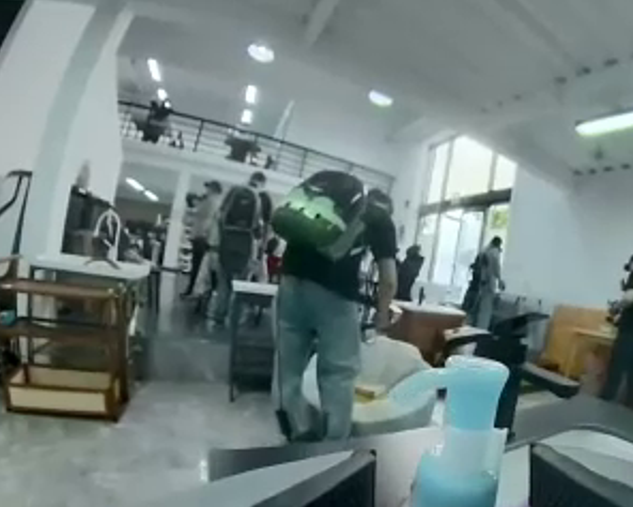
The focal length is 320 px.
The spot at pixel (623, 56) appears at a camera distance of 151.1 cm.
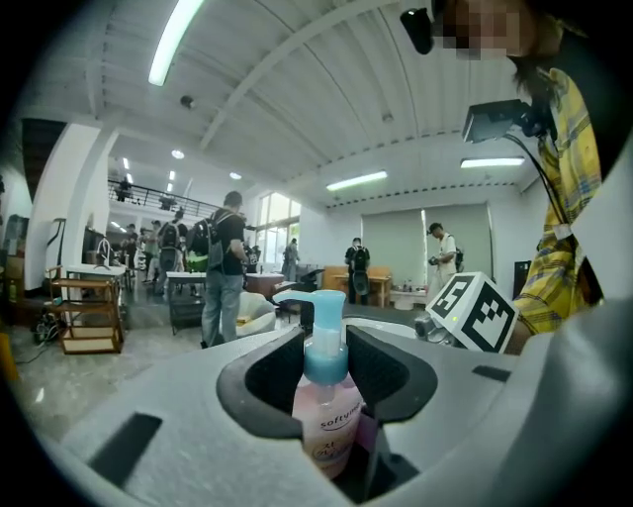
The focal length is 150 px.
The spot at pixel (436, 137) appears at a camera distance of 159.9 cm.
